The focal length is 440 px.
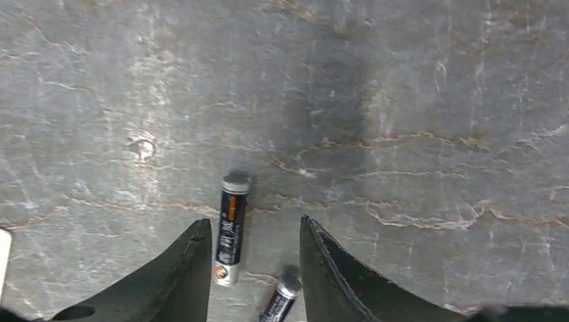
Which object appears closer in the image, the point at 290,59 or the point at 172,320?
the point at 172,320

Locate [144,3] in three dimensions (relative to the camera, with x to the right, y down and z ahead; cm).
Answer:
(-4.7, -5.3, 14.8)

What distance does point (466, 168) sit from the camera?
0.522ft

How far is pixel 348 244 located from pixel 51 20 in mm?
135

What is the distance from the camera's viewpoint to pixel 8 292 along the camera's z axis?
183 mm

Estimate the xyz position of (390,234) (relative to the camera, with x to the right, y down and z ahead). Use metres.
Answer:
(0.040, 0.028, 0.167)

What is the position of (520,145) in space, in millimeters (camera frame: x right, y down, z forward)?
(81, -5, 156)

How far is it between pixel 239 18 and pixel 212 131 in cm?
4.0

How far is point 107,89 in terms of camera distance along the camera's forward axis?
15.7 cm

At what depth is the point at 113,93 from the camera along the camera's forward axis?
0.16 m

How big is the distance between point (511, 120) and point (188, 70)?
112 millimetres

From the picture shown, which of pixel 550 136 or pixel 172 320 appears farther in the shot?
pixel 550 136

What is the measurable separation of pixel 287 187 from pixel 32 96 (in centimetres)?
10.1

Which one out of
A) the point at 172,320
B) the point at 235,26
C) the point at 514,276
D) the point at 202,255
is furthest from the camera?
the point at 514,276

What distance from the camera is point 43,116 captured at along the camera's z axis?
0.16 meters

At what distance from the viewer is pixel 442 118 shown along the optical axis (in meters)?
0.15

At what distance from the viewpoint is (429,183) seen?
6.34 inches

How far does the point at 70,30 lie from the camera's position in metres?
0.15

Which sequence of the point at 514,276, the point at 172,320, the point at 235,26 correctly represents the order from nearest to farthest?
the point at 172,320, the point at 235,26, the point at 514,276

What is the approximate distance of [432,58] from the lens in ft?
0.49

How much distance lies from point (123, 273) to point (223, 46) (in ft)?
0.33

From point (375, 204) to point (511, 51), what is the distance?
6.7cm
